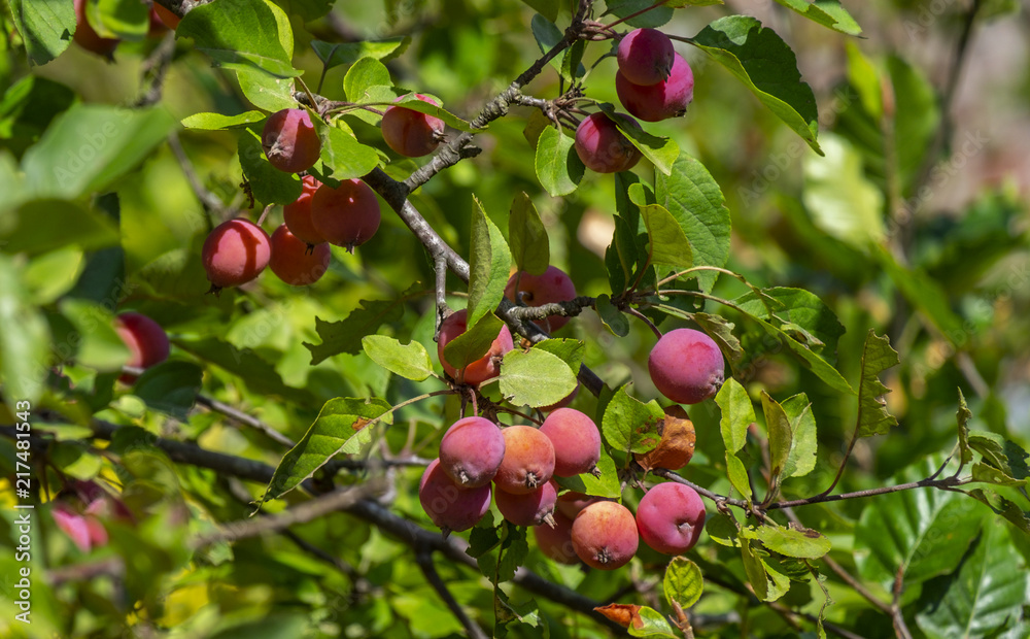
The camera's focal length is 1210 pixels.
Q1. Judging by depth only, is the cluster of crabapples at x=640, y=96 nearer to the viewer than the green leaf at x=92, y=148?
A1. No

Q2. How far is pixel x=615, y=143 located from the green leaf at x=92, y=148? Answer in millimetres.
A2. Approximately 167 mm.

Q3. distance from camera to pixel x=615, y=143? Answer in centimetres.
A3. That's 40.5 cm.

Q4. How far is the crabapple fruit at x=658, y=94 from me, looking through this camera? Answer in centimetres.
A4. About 41.2 cm.

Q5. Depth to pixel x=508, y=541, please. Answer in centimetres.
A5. Somewhere near 41.7 cm.

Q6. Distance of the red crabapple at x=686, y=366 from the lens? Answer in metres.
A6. I'd say 0.400 m.

